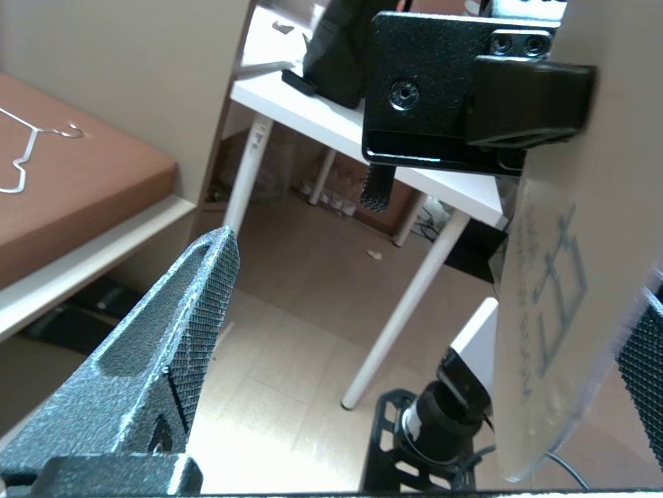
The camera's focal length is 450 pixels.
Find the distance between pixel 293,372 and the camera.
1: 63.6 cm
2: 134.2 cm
2
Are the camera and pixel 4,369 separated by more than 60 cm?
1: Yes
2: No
1
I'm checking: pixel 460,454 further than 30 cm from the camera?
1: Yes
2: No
1
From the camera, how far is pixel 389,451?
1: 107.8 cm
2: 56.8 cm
2
